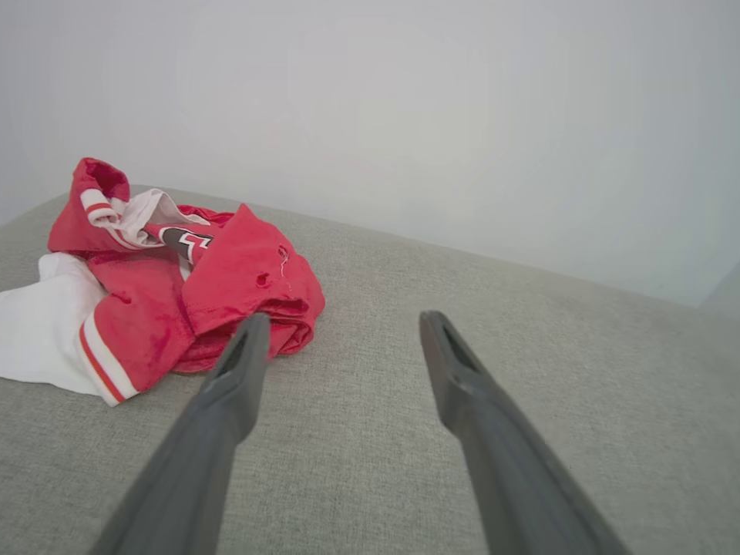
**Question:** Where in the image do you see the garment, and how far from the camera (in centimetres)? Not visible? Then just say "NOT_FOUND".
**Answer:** (163, 301), 21.2 centimetres

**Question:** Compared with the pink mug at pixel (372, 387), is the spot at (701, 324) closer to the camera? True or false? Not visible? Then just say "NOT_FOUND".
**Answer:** NOT_FOUND

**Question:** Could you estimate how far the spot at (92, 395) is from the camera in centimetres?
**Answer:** 20.5

